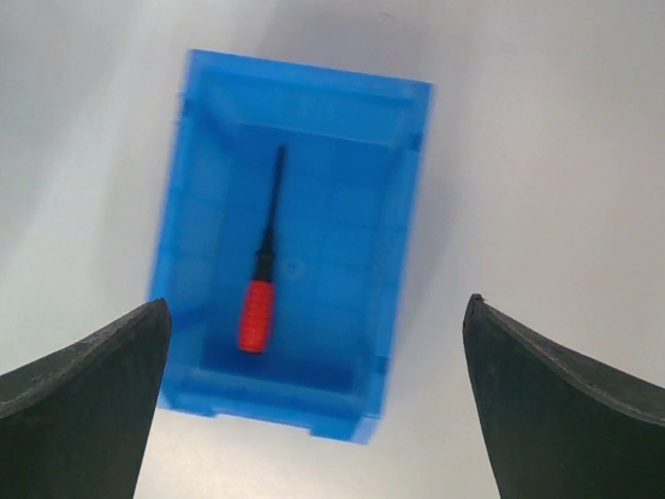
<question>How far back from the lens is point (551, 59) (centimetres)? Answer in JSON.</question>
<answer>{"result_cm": 42.5}</answer>
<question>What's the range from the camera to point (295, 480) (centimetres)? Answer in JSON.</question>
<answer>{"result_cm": 41.5}</answer>
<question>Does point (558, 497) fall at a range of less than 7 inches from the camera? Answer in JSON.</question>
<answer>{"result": true}</answer>
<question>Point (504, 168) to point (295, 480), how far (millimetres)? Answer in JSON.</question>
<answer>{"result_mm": 303}</answer>
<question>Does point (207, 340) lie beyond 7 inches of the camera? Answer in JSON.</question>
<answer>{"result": true}</answer>
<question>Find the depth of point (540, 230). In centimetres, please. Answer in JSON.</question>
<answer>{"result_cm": 42.0}</answer>
